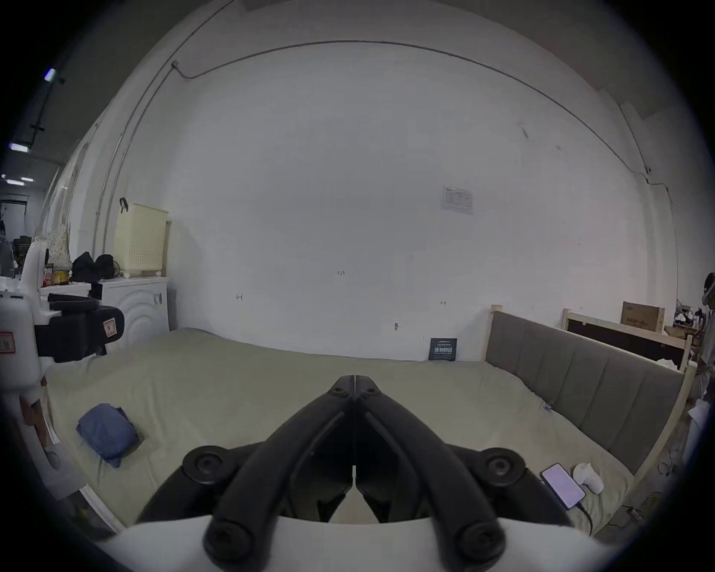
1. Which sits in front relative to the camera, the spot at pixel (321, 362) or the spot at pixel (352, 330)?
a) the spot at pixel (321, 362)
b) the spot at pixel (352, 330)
a
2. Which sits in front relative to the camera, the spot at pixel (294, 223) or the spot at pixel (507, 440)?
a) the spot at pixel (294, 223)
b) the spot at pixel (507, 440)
b
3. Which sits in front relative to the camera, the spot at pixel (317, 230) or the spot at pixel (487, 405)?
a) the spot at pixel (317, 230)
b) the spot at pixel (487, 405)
b
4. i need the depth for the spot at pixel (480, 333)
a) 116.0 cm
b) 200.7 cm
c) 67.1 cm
a
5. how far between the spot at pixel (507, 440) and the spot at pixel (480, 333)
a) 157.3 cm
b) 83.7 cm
b
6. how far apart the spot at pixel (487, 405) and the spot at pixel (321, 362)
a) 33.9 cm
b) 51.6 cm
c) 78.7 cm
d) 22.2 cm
c
